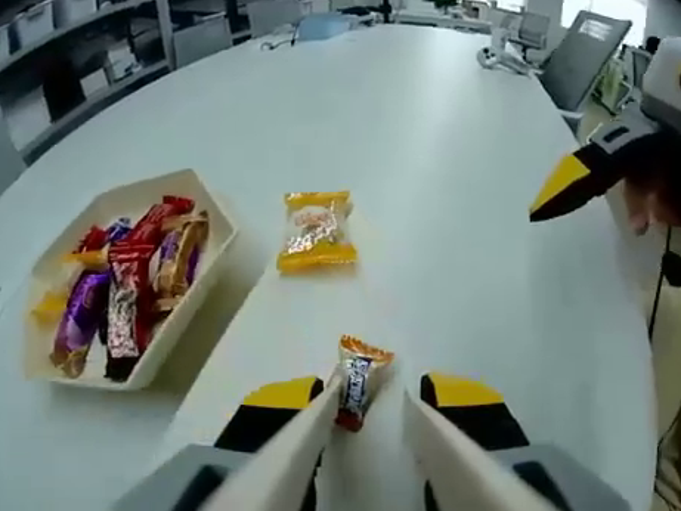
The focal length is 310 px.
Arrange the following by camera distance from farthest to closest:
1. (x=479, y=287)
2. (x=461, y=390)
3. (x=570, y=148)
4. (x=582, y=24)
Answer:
(x=582, y=24) > (x=570, y=148) > (x=479, y=287) > (x=461, y=390)

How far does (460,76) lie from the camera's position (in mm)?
508

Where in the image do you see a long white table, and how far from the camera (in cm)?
(377, 136), 32.2 cm

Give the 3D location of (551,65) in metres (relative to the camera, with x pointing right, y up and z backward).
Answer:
(0.718, 0.655, -0.743)

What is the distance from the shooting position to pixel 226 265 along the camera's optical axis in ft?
0.682

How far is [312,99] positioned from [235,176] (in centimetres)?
21.5

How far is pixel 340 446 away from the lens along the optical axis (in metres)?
0.125

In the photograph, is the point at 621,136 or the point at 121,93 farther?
the point at 121,93

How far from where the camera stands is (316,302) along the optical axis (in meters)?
0.182

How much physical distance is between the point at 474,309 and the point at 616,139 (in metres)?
0.147

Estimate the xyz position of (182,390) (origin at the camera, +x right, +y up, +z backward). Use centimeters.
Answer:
(-8.9, -7.5, -14.6)

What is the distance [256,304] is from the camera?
0.184 metres

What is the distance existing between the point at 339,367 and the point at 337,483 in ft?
0.190

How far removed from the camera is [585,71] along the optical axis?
20.57 inches

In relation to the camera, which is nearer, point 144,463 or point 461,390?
point 461,390

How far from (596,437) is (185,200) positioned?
33.5 centimetres

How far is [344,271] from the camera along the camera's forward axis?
197 millimetres

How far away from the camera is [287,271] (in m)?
0.199
